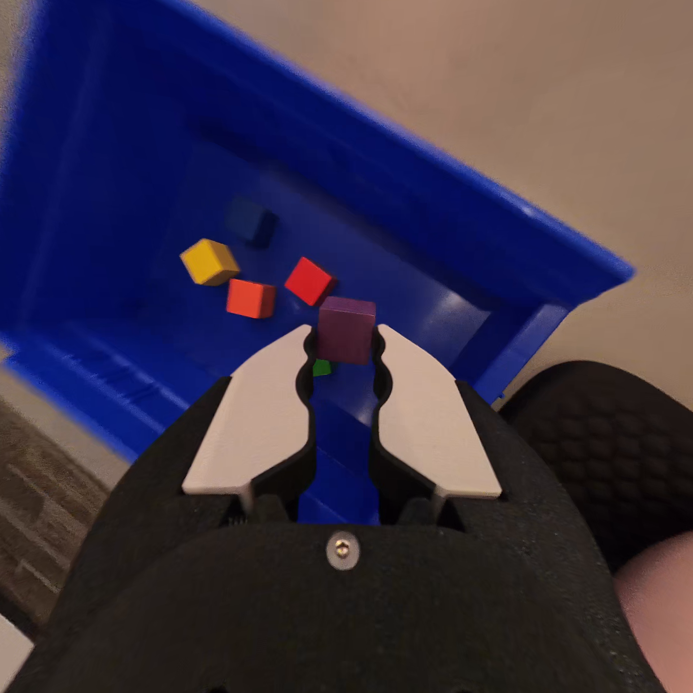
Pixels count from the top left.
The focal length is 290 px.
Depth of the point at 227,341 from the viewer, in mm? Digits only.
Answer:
256
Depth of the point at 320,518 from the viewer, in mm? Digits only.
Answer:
199
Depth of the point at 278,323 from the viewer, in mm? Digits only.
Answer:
244
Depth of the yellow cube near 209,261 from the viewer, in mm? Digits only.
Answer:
219
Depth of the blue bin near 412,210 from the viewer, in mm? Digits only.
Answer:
163
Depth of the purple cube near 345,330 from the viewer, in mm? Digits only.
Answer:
129
